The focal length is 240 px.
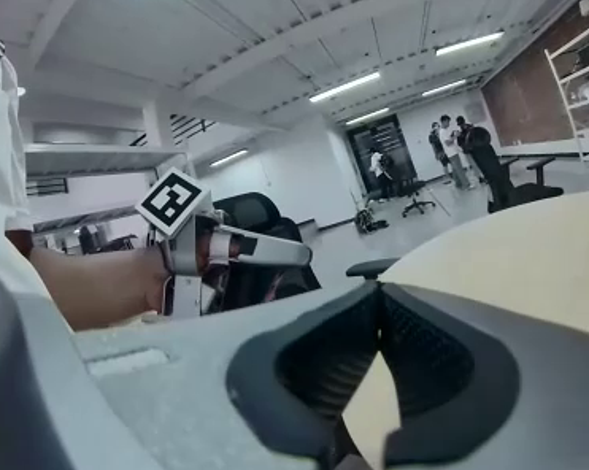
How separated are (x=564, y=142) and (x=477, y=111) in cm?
181.1

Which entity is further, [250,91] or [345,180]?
[345,180]

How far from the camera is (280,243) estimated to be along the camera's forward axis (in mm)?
237

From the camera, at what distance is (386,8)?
1582mm

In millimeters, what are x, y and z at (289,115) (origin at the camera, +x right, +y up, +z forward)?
(-199, 2324, 4488)

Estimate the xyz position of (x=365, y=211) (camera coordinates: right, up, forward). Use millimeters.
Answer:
(1262, 388, 4226)

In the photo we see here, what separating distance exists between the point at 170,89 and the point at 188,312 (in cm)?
336.2

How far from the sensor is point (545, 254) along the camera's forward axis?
1.177 ft

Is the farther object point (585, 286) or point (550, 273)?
point (550, 273)

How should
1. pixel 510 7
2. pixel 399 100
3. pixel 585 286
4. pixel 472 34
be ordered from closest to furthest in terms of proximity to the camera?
1. pixel 585 286
2. pixel 510 7
3. pixel 472 34
4. pixel 399 100

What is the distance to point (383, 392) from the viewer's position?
1.084ft

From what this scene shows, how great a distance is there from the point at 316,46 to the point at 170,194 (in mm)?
3104

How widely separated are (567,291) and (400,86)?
477.6 centimetres

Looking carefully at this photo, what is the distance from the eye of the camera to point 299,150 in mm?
4817

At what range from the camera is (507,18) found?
1622 millimetres

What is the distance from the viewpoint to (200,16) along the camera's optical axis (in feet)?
5.307

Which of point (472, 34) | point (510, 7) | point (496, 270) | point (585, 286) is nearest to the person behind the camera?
point (585, 286)

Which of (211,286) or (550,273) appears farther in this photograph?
(550,273)

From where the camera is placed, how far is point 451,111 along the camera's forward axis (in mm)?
3542

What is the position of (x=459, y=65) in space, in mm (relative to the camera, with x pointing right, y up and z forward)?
(2961, 3146, 3041)

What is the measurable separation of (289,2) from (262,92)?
1.914m

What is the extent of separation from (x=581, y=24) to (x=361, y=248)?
181.23 inches

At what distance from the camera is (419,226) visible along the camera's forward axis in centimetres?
318.4
